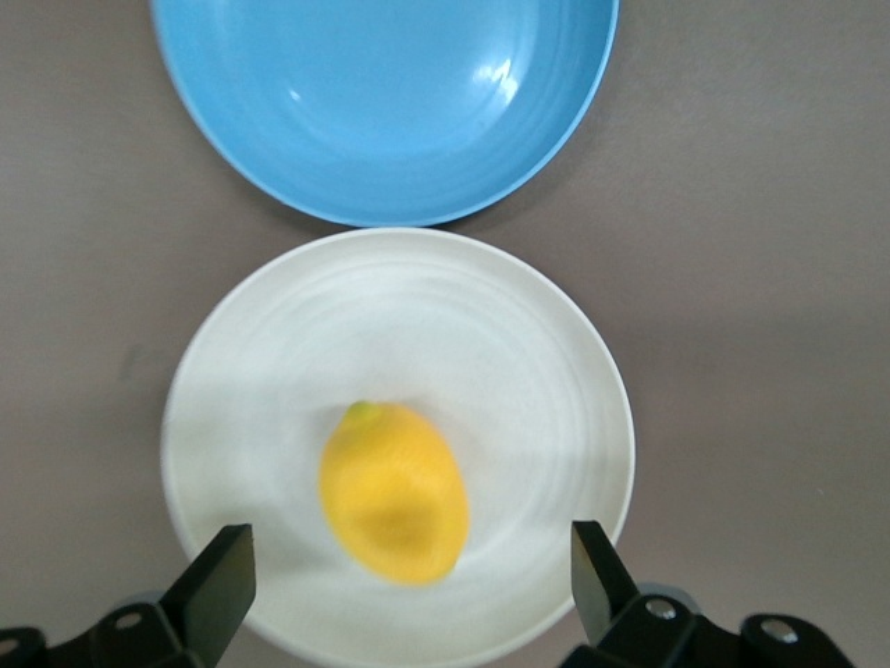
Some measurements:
<question>Determine whether the gripper is lined up with the lemon to a tolerance of 5 centimetres.
A: Yes
B: No</question>
<answer>A</answer>
<question>Before grasping, in my camera's picture, do I need to go up or down to point straight at the blue plate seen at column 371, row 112?
A: down
B: up</question>
<answer>B</answer>
<question>Which way to the blue plate from the tool tip, left or right?
A: left
B: right</question>
<answer>A</answer>
<question>How far ahead of the fingertips, along the gripper's axis, is the blue plate?
A: 23.3 centimetres
B: 12.9 centimetres
C: 42.1 centimetres
D: 76.1 centimetres</question>
<answer>B</answer>
